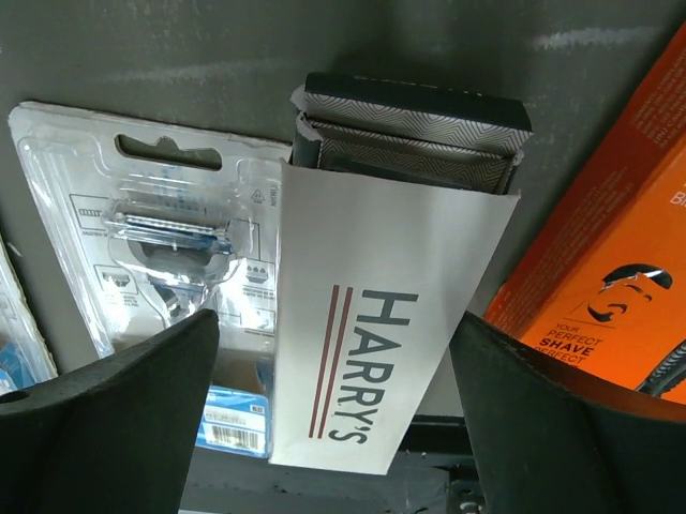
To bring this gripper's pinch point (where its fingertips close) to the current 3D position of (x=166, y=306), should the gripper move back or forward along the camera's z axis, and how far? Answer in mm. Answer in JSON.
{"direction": "forward", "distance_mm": 23}

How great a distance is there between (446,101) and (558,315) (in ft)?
0.261

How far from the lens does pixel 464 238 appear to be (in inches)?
4.17

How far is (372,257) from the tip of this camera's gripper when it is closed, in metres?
0.044

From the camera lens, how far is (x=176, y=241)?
0.155 meters

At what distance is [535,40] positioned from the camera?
10.6cm

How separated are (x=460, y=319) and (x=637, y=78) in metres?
0.080

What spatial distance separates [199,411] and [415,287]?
7.6 centimetres

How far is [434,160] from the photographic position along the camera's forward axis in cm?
10.0

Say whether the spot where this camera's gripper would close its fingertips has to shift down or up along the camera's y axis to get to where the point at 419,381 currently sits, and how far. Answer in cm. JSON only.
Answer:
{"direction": "down", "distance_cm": 2.2}

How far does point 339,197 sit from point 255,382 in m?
0.130

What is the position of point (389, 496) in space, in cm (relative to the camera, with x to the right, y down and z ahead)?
(3.2, 16.0, 28.3)

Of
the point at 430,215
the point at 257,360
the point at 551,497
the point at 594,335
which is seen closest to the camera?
the point at 551,497

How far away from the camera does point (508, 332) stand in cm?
14.9

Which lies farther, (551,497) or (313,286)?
(313,286)

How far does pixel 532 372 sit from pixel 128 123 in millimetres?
136

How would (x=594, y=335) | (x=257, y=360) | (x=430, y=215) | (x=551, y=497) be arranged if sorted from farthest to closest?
1. (x=257, y=360)
2. (x=594, y=335)
3. (x=430, y=215)
4. (x=551, y=497)

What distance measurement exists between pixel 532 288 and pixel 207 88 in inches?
4.78

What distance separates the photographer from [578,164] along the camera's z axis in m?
0.126

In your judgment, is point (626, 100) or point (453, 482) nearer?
point (626, 100)

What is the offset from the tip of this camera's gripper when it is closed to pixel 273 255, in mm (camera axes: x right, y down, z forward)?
(-23, -22, 12)

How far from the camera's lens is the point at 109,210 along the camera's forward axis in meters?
0.155

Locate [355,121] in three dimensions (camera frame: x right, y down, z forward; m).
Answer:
(0.003, -0.032, 0.097)

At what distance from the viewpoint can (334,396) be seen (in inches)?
6.18

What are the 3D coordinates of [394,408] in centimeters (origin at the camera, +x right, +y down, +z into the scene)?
(2.0, 5.6, 16.0)

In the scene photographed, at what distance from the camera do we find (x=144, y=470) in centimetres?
9.2

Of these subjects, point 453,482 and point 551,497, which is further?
point 453,482
